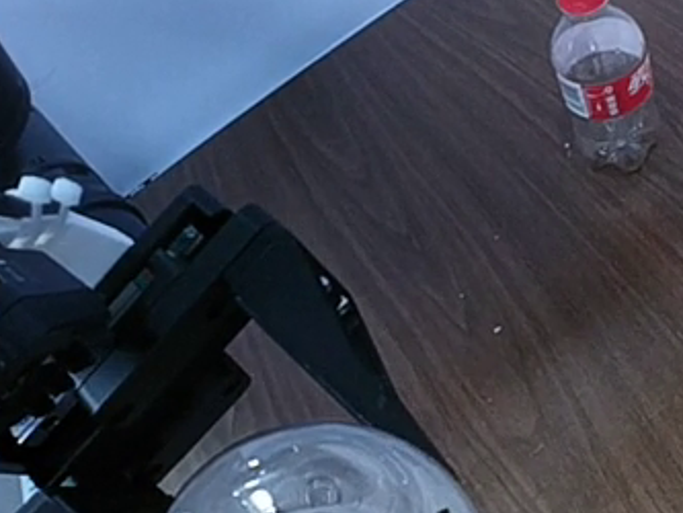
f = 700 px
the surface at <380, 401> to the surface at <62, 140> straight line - 144 millimeters
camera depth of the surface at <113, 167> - 732 millimeters
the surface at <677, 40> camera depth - 496 millimeters
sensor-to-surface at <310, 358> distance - 168 millimeters
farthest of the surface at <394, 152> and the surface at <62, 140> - The surface at <394, 152>
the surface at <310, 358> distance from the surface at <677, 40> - 472 millimeters
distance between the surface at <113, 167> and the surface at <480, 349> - 470 millimeters
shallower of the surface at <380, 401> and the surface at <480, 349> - The surface at <380, 401>
